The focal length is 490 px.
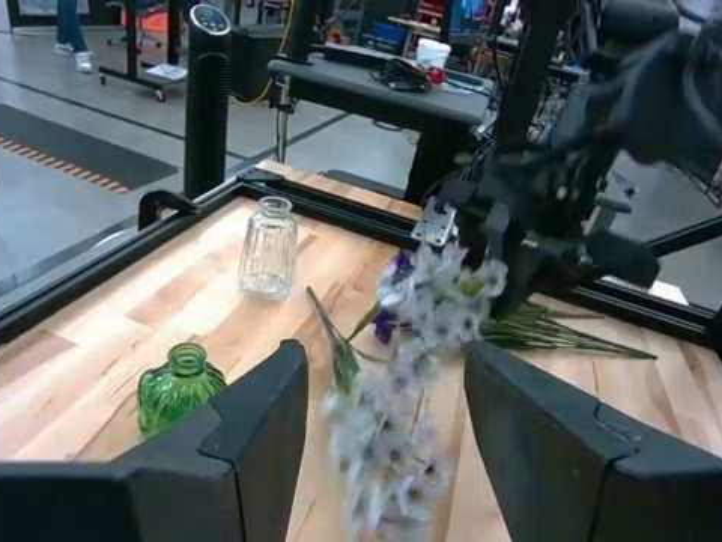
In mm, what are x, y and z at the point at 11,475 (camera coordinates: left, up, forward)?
(25, -15, 33)

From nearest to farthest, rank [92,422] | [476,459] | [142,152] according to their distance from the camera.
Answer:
[92,422]
[476,459]
[142,152]

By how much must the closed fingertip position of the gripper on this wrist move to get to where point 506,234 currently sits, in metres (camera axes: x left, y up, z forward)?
(-0.113, 0.050, 0.296)

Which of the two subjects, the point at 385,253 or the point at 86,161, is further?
the point at 86,161

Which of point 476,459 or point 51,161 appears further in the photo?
point 51,161

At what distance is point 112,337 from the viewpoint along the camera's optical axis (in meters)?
0.45

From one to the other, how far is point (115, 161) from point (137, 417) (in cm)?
292.4

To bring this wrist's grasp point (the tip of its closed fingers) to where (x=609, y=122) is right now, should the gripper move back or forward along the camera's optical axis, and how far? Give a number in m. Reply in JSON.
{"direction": "forward", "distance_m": 0.230}

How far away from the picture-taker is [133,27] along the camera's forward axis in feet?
12.70

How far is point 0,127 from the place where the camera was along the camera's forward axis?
9.599ft

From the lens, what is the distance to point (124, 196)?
253.0 centimetres

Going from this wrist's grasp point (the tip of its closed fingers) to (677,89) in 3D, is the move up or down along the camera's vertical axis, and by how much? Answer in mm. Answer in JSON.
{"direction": "up", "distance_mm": 137}

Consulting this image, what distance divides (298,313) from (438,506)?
0.26m

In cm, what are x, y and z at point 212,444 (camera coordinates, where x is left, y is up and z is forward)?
(1.9, -2.2, 6.0)

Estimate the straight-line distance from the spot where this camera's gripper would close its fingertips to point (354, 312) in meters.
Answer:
0.47

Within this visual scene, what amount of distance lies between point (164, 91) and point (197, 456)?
4628mm

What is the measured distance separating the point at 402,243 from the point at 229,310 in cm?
30.7

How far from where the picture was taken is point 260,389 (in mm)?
78

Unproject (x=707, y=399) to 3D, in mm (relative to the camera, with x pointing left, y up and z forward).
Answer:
(-406, -151, 578)

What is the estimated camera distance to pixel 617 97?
333 mm

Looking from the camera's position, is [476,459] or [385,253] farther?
[385,253]

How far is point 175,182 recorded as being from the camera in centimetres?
279.8

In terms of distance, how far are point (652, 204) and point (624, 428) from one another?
451.2 centimetres

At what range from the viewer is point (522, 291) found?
413 millimetres

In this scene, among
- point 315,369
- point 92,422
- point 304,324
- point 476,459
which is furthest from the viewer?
point 304,324

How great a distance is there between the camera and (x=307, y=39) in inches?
41.26

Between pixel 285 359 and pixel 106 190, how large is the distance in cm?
282.5
